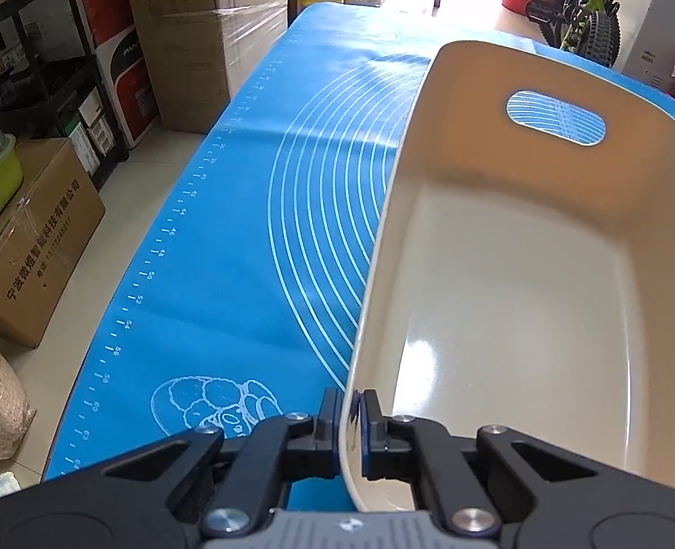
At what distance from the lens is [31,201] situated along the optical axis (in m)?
0.659

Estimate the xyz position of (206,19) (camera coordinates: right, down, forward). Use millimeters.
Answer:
(-295, -571, 777)

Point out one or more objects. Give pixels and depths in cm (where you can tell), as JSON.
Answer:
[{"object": "empty cream plastic bin", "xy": [508, 291], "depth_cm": 27.3}, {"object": "blue mat", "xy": [251, 246], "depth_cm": 29.3}, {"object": "black shelf", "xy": [42, 61]}]

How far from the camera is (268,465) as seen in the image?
0.075m

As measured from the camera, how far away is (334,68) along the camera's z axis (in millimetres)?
432

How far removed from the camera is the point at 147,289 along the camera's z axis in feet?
0.892

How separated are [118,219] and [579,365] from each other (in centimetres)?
98.1

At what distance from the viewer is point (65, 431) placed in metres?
0.213

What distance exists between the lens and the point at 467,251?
29.0 cm

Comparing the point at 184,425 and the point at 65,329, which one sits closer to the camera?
the point at 184,425

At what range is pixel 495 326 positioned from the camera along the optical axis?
257 millimetres

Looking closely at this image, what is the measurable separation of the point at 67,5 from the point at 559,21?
1206 mm

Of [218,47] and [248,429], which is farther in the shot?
[218,47]

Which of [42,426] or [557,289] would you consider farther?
[42,426]

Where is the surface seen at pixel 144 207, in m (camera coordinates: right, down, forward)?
(-0.465, -0.164, 0.928)

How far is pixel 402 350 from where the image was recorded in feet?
0.808

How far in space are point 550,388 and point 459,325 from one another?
0.073 metres

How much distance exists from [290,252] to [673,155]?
0.297 meters
